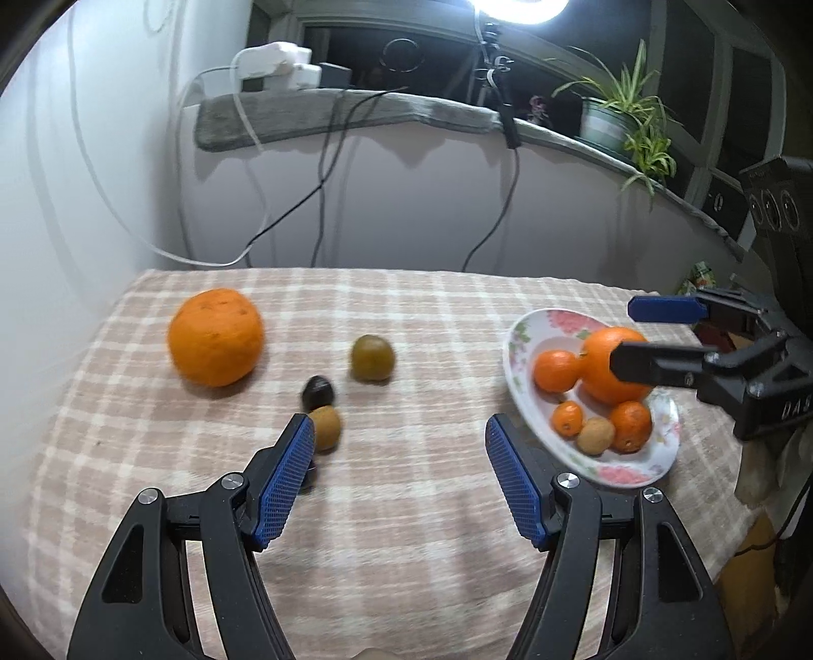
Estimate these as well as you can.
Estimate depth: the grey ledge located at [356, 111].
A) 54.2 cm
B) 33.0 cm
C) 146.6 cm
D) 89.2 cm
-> B
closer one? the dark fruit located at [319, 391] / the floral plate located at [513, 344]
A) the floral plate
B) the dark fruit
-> B
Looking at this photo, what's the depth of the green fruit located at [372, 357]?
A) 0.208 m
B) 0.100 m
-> A
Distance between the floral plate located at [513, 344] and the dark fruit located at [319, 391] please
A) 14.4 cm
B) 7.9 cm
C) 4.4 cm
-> A
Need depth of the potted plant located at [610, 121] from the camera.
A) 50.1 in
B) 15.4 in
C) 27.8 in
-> B
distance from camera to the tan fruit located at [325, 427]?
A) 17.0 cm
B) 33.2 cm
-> A
